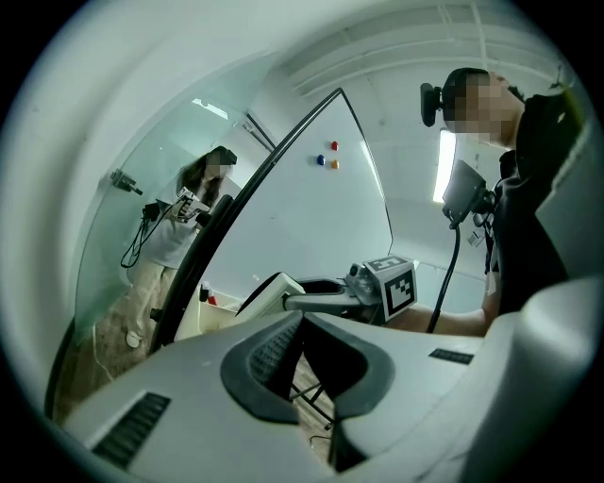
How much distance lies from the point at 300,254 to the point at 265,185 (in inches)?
7.63

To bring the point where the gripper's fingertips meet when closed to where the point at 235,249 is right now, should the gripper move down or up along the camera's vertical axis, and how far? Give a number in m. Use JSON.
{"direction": "up", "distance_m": 0.036}

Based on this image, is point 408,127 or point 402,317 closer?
point 402,317

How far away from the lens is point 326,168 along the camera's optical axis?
1.264 ft

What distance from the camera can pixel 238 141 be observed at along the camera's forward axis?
271.0 cm

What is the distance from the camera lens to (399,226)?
10.148ft

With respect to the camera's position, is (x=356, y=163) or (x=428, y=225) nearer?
(x=356, y=163)

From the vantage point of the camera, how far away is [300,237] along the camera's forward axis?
36.5 cm

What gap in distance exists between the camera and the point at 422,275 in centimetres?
260.6

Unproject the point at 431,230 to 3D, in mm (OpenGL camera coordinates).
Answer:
(3003, 227, -2624)

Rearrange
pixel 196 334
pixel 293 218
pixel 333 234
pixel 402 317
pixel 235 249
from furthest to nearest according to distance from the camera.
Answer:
pixel 333 234, pixel 293 218, pixel 235 249, pixel 402 317, pixel 196 334

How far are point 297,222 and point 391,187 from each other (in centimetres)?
346.5

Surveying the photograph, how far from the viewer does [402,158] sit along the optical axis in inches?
81.97

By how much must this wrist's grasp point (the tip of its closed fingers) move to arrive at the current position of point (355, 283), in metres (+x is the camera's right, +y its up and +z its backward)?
(0.074, -0.013, -0.097)

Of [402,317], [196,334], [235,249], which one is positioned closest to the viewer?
[196,334]

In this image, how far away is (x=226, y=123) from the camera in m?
1.17

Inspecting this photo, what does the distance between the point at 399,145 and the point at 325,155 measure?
2.60 meters

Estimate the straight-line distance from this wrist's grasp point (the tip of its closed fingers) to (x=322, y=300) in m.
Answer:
0.07

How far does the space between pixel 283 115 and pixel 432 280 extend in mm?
4171

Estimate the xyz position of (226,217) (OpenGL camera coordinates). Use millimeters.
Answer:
(-132, 40, -229)

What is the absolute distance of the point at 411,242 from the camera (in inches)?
113.03

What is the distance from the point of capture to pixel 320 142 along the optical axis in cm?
35.3

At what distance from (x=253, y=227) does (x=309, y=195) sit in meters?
0.17

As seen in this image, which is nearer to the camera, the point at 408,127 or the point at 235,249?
the point at 235,249

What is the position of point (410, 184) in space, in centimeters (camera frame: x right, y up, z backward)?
(228.9, 119.1, -248.2)

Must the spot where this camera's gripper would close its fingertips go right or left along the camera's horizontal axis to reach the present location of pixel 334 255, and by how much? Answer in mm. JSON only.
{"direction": "right", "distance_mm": 107}

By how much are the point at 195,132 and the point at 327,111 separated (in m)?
1.39
